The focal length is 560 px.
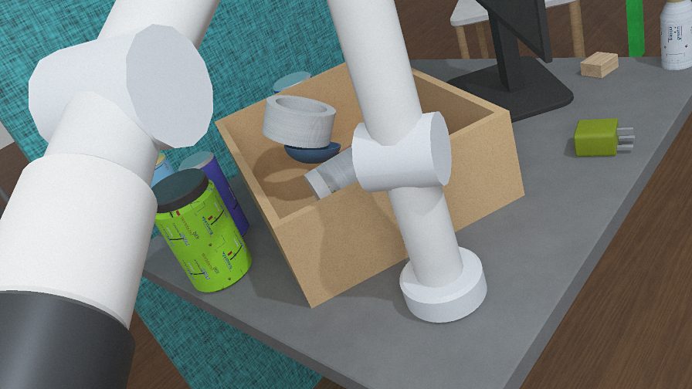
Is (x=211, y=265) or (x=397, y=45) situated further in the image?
(x=211, y=265)

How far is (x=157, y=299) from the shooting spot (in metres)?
1.062

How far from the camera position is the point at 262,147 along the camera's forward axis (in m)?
0.970

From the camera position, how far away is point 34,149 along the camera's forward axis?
2.854ft

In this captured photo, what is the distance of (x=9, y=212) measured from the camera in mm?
234

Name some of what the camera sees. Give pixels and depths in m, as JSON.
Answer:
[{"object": "jar", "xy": [200, 230], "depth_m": 0.689}, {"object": "plug", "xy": [601, 137], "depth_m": 0.701}, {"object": "monitor", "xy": [510, 81], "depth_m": 0.913}]

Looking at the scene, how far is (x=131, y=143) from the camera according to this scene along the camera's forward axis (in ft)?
0.898

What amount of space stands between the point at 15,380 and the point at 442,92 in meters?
0.656

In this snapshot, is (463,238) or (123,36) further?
(463,238)

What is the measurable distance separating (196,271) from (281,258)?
0.367ft

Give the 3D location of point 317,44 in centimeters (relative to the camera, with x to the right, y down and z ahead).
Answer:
(-6.4, -33.3, 124.5)

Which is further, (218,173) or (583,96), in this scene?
(583,96)

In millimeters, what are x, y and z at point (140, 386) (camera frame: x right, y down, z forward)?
(-592, 554, 1619)

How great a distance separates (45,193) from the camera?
23.4 centimetres

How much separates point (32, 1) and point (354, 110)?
52.9 centimetres

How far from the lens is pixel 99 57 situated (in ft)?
0.935

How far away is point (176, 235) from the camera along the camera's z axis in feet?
2.257

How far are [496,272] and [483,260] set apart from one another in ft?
0.085
